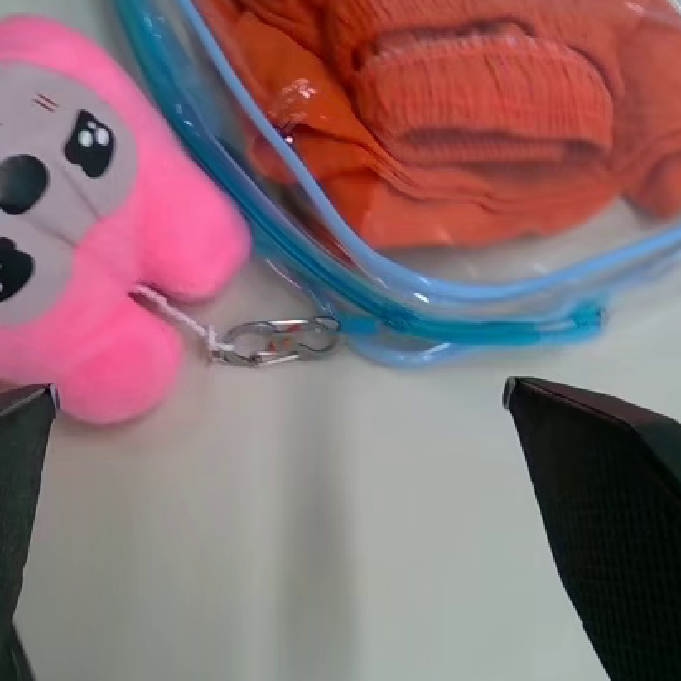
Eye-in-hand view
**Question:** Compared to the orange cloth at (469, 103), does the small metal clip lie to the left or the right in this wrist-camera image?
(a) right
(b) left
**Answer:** (b) left

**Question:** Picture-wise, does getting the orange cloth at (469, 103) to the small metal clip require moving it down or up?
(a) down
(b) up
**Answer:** (a) down

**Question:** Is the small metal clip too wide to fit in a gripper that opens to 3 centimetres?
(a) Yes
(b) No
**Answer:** (b) No

